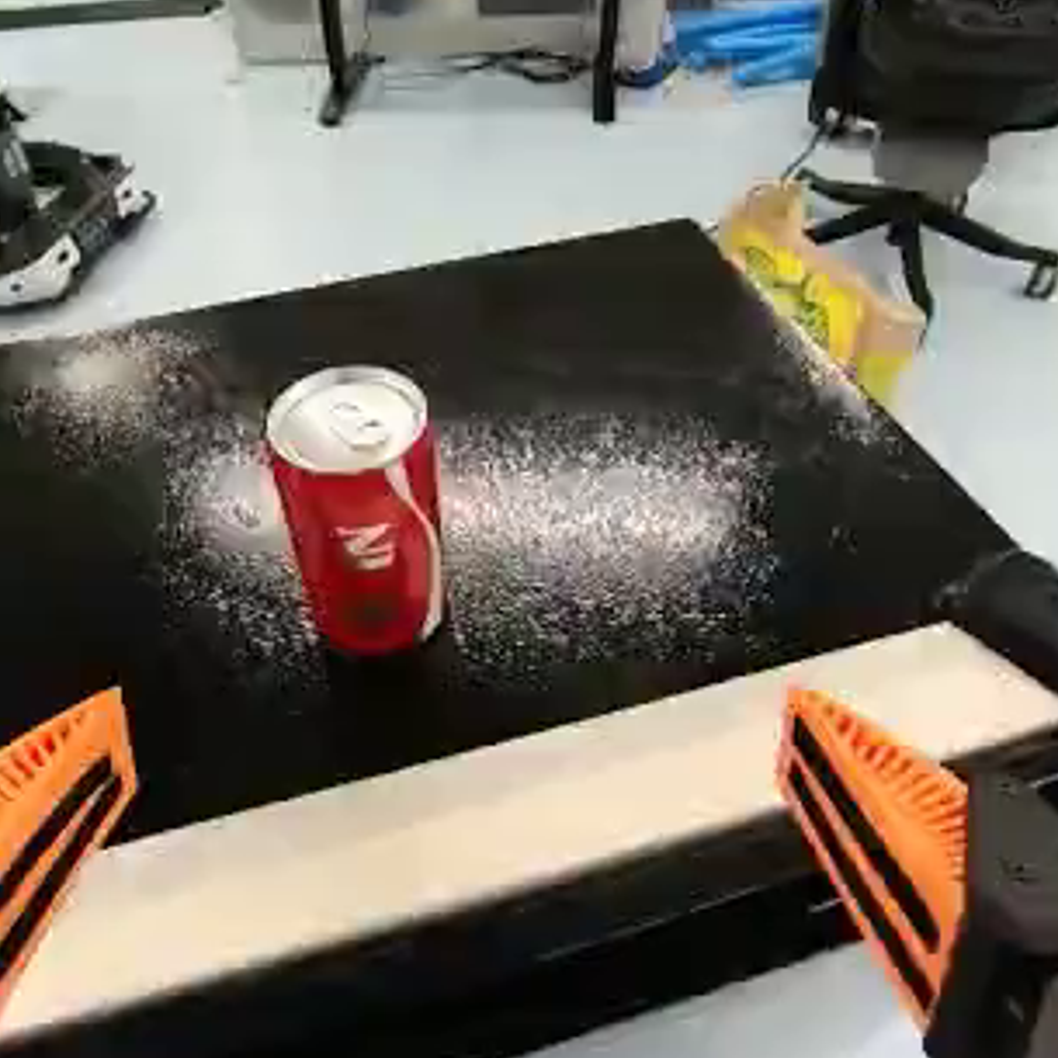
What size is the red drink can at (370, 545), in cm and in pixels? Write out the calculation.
Actual size ≈ 11.0 cm
Endpoints: (335, 367), (391, 650)
Size in the image = √((391 - 335)² + (650 - 367)²) = 288 px
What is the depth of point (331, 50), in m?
2.596
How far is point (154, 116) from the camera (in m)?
2.767
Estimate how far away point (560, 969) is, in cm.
26.2
